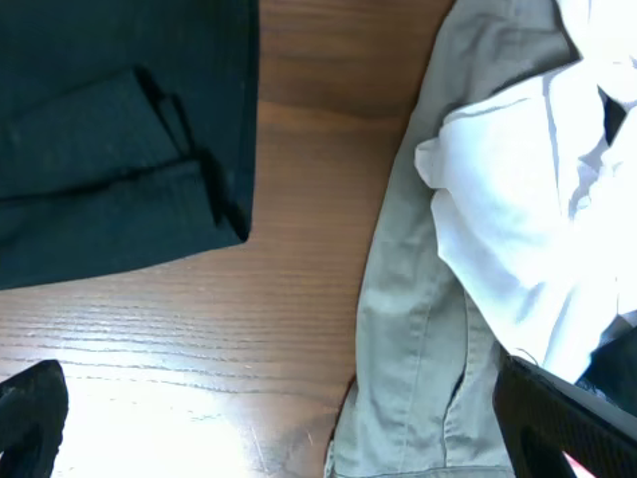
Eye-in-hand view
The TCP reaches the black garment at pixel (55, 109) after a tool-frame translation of 13.4 centimetres to the left, 3.1 centimetres up and 19.5 centimetres forward.
